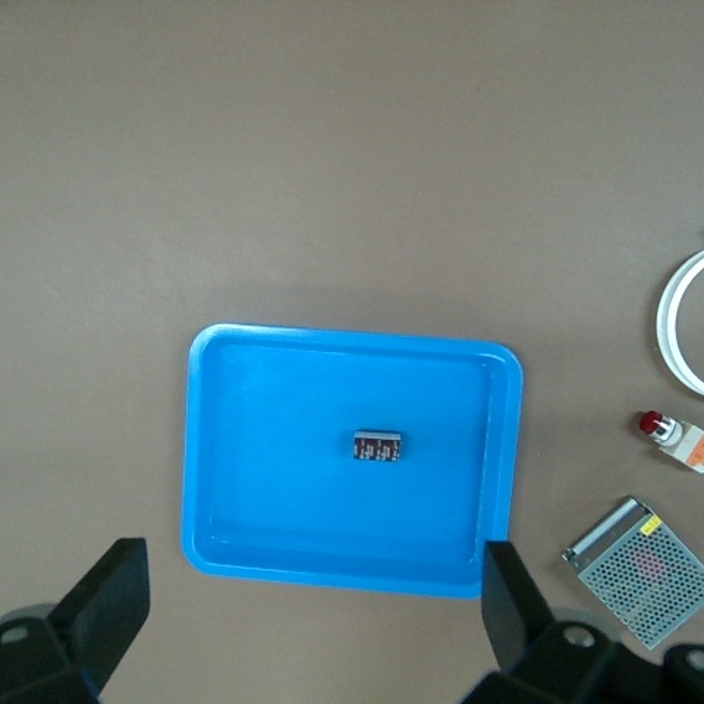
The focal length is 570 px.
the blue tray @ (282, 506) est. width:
32.7 centimeters
